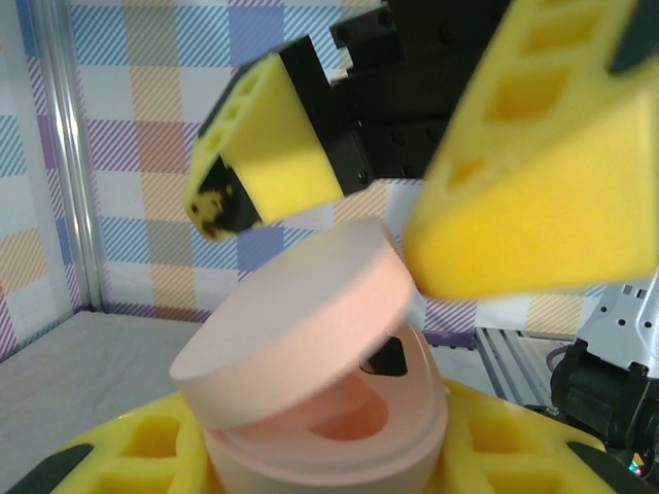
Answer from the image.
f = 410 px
From the camera, how far is point (105, 307)?
Around 31.9 in.
Looking at this photo, is point (176, 242) or point (230, 37) farther from where the picture was taken?
Point (176, 242) is further.
Estimate the distance from the camera to point (49, 118).
That's 26.5 in.
